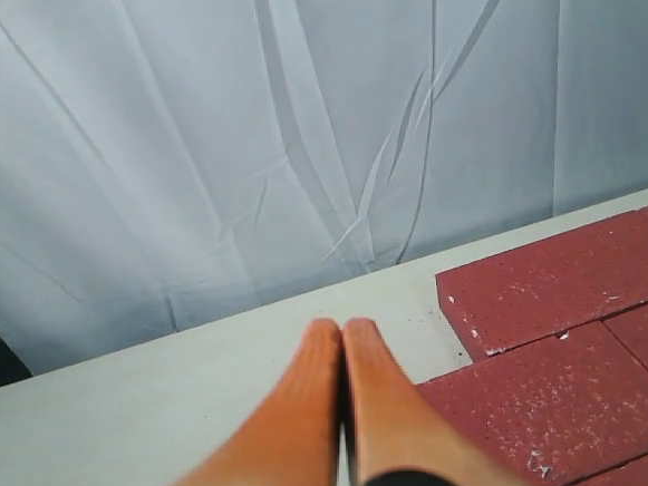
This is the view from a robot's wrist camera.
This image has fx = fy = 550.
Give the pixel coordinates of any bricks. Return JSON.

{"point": [561, 279]}

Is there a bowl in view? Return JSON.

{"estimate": false}

